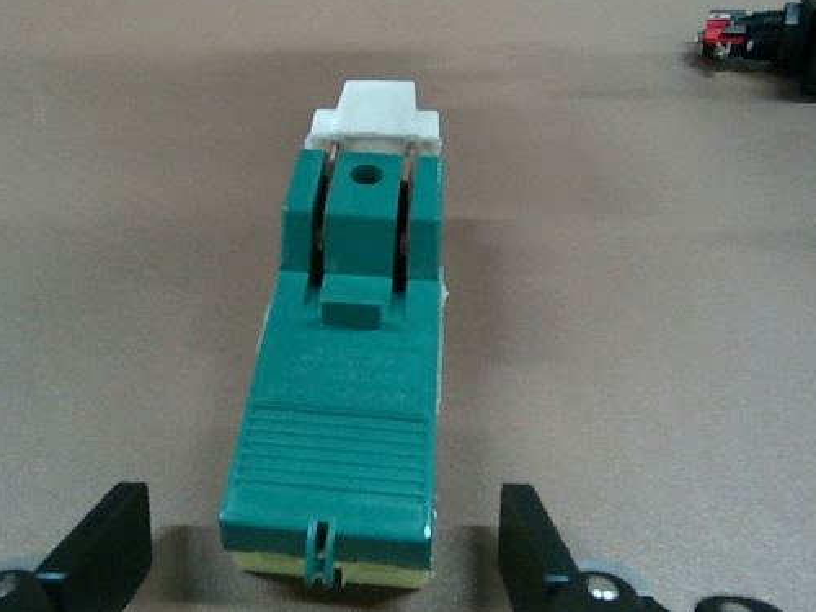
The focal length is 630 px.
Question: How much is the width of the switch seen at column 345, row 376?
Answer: 4.3 centimetres.

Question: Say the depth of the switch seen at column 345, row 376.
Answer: 14.5 centimetres.

